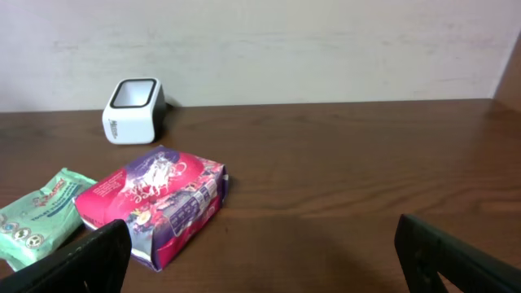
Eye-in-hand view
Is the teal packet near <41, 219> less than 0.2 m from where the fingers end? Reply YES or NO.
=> NO.
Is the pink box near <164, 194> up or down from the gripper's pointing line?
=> Down.
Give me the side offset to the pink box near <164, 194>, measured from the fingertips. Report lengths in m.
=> 0.101 m to the left.
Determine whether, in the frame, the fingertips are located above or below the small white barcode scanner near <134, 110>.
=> Below.
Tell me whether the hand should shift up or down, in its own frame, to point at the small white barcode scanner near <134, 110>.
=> Down.
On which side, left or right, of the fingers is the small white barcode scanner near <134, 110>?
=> Left.
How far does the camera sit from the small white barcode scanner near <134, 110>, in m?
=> ~0.444 m.
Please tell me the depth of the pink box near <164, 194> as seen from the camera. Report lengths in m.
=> ~0.280 m.
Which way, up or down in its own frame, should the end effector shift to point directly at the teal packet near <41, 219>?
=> Down.
